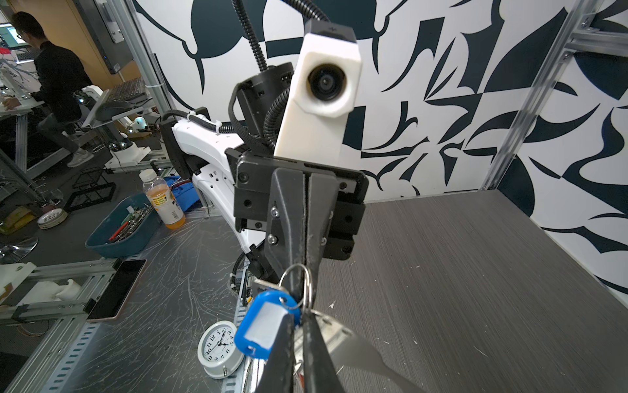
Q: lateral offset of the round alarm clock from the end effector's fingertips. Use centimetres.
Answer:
For the round alarm clock: 15.1 centimeters left.
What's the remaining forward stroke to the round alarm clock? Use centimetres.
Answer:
Roughly 19.0 centimeters.
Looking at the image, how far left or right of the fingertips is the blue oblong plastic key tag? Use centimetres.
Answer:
Roughly 1.6 centimeters left.
